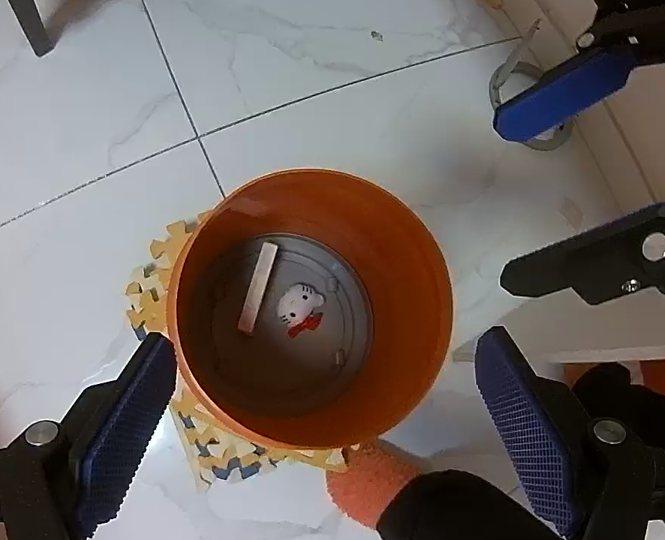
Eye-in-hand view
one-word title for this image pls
Bin
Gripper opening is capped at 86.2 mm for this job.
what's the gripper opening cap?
86.2 mm
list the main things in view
orange bin, cat-face figure, pale stick, yellow patterned mat, tile floor, fuzzy orange footwear, gripper fingers
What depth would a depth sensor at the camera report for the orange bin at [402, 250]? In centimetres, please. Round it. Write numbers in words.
Forty-two centimetres.
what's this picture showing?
A gripper camera looks down into a round orange bin holding a small white cat-face figure with a red bow and a pale stick, on a white marbled tile floor.
